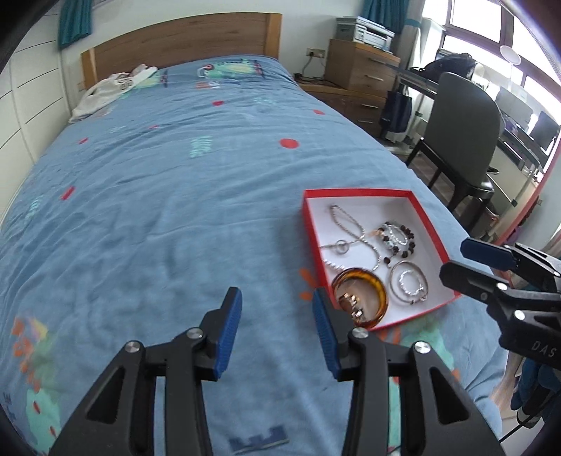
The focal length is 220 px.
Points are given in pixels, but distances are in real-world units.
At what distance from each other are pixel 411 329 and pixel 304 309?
0.480ft

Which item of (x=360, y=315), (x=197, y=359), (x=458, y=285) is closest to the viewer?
(x=197, y=359)

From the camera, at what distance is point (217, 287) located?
0.237 m

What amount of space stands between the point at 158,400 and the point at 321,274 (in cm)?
23.7

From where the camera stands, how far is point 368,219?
0.324 metres

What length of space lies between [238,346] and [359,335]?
0.164 m

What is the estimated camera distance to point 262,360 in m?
0.193

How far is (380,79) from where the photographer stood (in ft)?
4.094

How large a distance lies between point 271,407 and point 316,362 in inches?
2.70

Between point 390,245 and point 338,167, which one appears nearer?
point 390,245

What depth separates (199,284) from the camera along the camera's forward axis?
0.237 metres

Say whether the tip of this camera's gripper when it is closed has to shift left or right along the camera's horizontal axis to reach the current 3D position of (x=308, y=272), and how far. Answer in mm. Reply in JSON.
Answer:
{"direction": "right", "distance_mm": 38}

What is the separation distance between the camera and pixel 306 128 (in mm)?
530

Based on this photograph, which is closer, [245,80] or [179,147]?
[179,147]

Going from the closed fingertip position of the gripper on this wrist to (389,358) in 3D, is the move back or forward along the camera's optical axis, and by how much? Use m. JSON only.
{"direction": "back", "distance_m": 0.065}

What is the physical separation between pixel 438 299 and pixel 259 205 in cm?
31.2

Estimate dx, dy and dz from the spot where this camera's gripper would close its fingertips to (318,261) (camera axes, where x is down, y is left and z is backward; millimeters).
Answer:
(-4, -48, -123)

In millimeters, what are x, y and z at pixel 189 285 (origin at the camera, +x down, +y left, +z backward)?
(58, 105, -234)

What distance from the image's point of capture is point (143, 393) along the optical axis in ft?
0.157

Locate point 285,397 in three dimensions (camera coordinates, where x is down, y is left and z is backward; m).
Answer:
(0.163, -0.008, -0.173)

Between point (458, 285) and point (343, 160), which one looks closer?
point (458, 285)

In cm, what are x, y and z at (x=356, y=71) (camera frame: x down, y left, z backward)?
(-123.7, -59.2, -118.6)

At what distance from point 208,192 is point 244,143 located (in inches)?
7.32

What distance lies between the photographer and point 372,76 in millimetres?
1224

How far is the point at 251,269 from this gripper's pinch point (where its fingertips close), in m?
0.129

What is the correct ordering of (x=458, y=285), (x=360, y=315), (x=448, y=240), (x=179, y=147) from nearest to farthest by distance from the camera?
(x=458, y=285) < (x=360, y=315) < (x=448, y=240) < (x=179, y=147)

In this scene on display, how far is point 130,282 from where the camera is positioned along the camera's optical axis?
227mm
